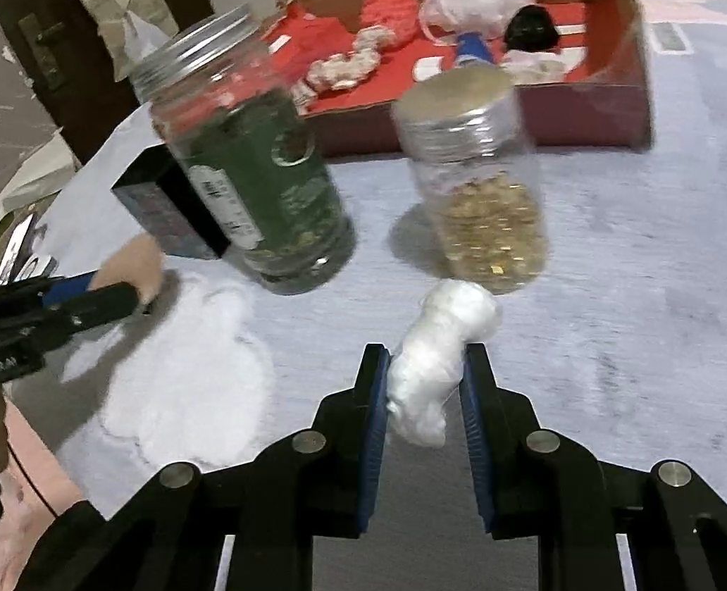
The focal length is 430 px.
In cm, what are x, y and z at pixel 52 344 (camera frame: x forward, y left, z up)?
(17.5, 15.5, -2.8)

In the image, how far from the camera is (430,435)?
0.114m

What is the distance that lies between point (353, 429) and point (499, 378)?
0.072 m

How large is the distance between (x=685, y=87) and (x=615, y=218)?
5.16 inches

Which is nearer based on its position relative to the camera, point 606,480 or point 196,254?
point 606,480

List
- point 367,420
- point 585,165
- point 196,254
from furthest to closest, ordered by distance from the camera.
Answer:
point 196,254 → point 585,165 → point 367,420

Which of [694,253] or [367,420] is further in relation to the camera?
[694,253]

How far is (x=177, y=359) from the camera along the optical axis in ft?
0.708

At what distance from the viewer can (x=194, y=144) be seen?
6.00 inches

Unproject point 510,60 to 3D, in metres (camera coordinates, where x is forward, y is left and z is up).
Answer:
(0.243, -0.093, 0.153)

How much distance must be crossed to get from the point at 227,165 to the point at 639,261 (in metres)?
0.163

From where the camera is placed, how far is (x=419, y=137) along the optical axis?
0.405 ft

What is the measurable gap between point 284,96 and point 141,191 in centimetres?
12.2

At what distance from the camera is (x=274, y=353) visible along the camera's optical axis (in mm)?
192

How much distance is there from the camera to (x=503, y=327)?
0.153 metres

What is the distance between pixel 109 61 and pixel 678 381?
1529 millimetres

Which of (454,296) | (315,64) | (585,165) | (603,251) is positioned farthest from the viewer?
(315,64)

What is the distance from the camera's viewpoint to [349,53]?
39.7 cm

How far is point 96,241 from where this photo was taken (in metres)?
0.363

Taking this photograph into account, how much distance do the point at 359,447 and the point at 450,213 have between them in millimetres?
89

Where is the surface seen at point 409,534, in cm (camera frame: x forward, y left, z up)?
(12.2, -1.2, -7.6)

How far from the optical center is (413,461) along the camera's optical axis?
13.7 centimetres

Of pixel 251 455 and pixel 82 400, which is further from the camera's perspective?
pixel 82 400
